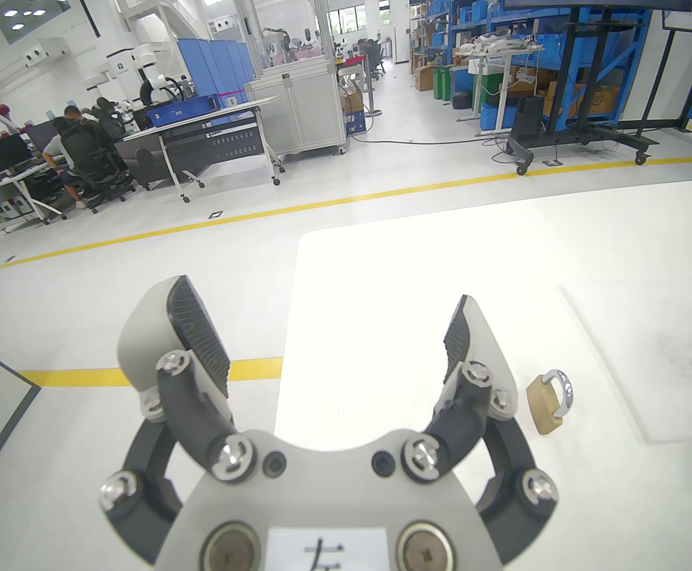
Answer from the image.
Roughly how far is the point at (x=436, y=62) from the point at (x=530, y=225) in the actual scene? (in feet)
Answer:
22.3
Out of the point at (x=104, y=411) and the point at (x=81, y=250), which one is the farther away?
Answer:
point at (x=81, y=250)
Any idea how far the point at (x=77, y=280) is from the point at (x=81, y=250)? (in feet)
Answer:
2.1
Could you estimate how far the point at (x=495, y=121) is from the camera? (in feet)
Answer:
8.7
please estimate depth for the point at (x=436, y=62)
(in feet)
Answer:
16.9
What's the z-distance of the point at (x=77, y=280) from the camera? (in feet)
Answer:
6.7
I'd like to know the distance between the point at (x=104, y=411) and the point at (x=495, y=121). (in feet)
Answer:
13.0
